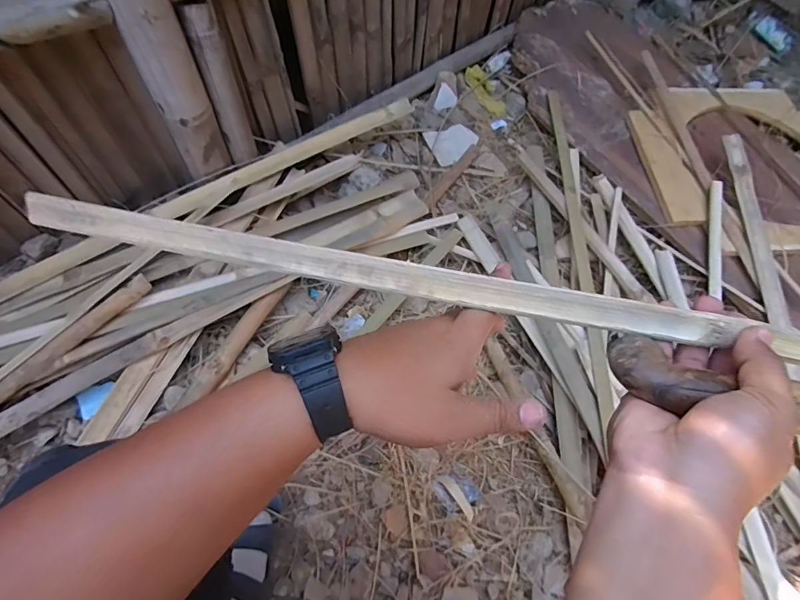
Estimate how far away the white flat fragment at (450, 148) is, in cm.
103.2
